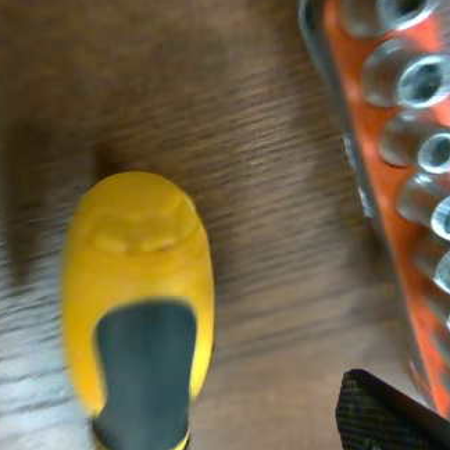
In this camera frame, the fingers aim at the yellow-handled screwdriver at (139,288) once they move up.
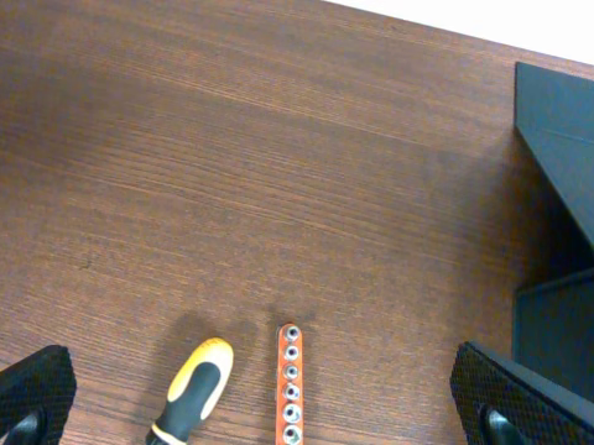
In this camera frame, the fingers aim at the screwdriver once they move down.
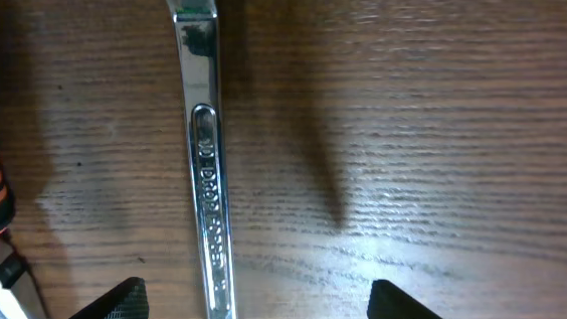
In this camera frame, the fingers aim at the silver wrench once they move up.
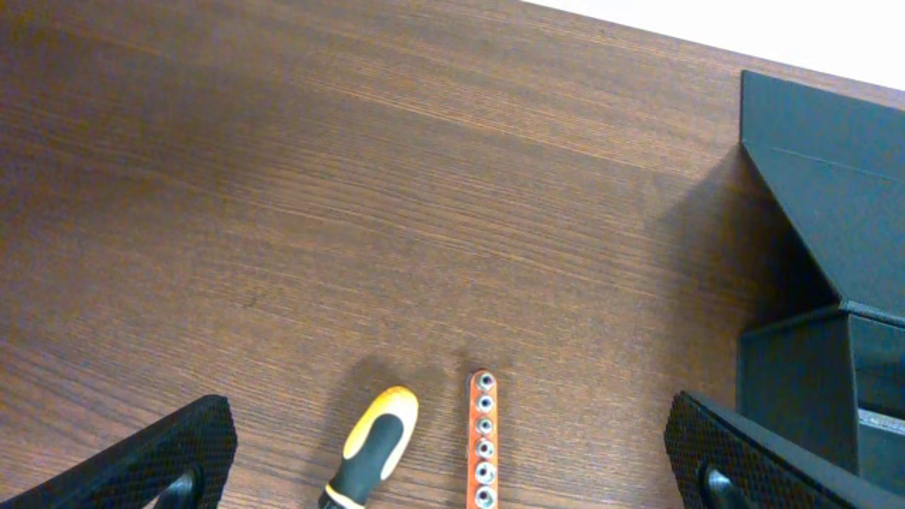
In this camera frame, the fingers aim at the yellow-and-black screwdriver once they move down.
